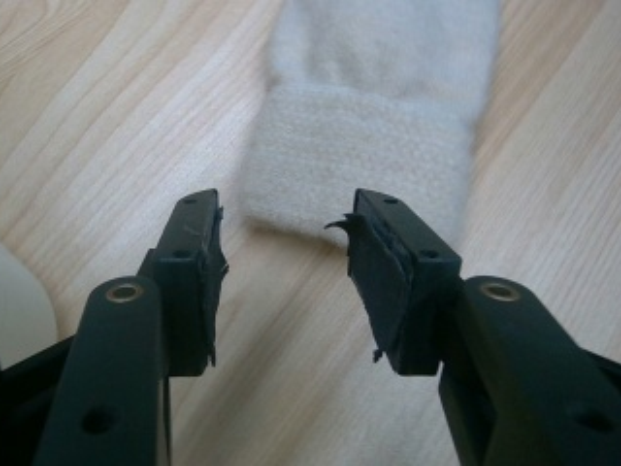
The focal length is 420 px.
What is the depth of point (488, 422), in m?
0.067
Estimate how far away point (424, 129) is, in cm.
15.2
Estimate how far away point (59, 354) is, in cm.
6.9
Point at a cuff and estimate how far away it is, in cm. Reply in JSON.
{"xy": [356, 169], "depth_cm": 14.6}
